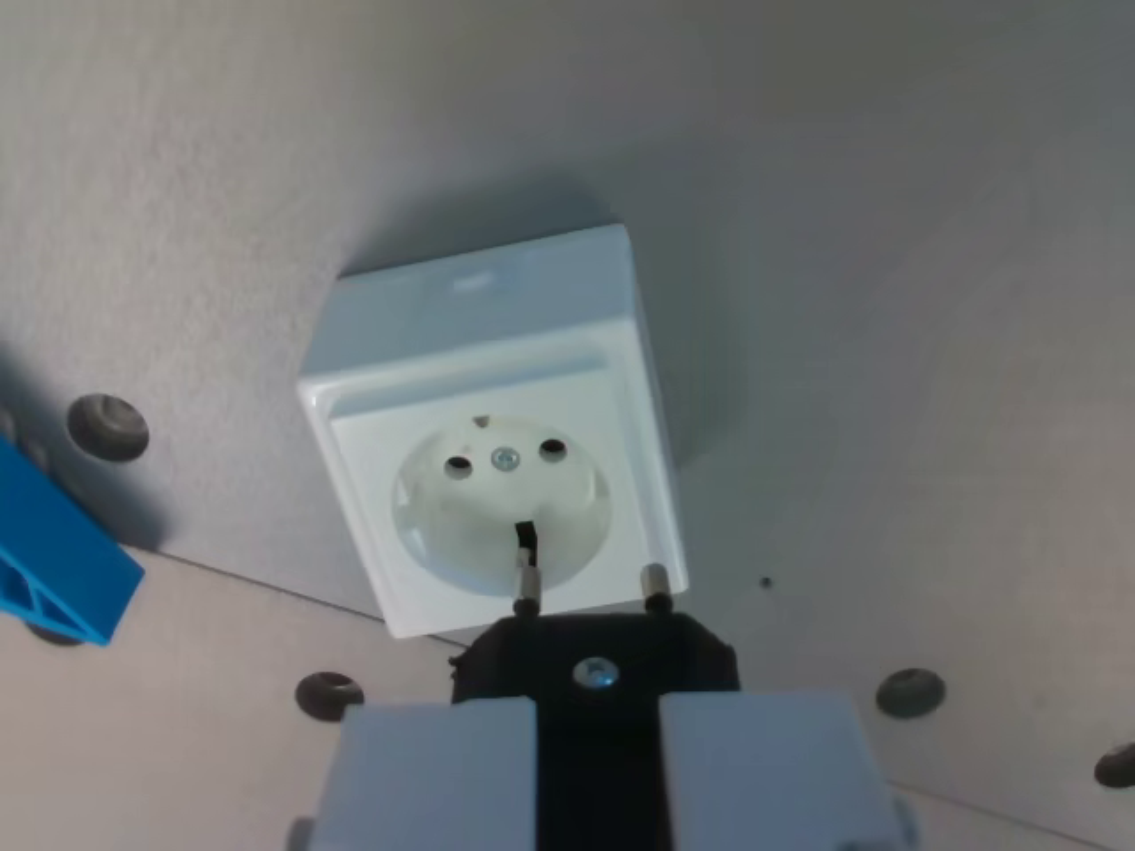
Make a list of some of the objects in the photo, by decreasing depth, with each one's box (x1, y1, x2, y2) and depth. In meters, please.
blue plastic part: [0, 438, 144, 645], 0.235 m
white power socket: [298, 225, 688, 636], 0.189 m

